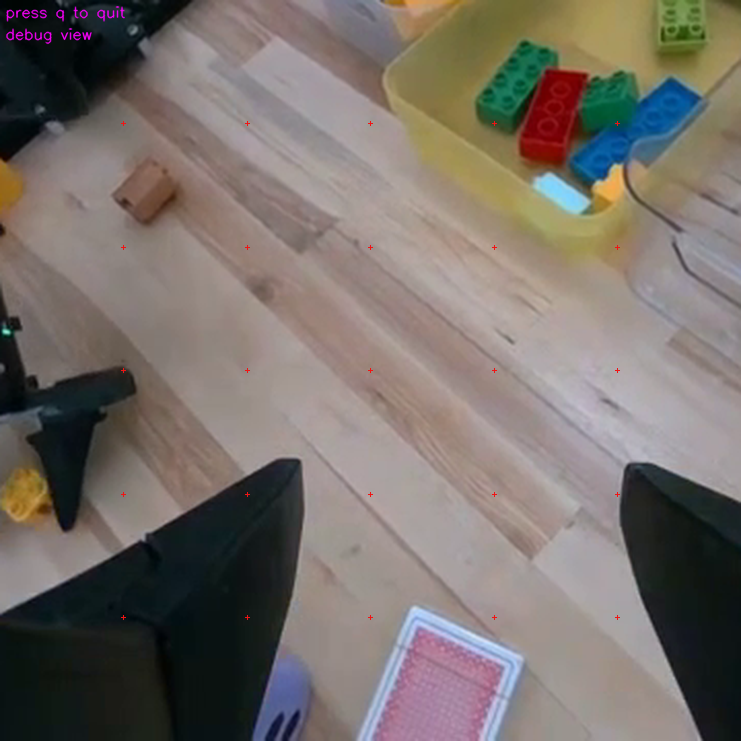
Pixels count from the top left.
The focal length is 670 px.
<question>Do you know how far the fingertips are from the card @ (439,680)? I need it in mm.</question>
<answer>Around 295mm, I'd say.</answer>
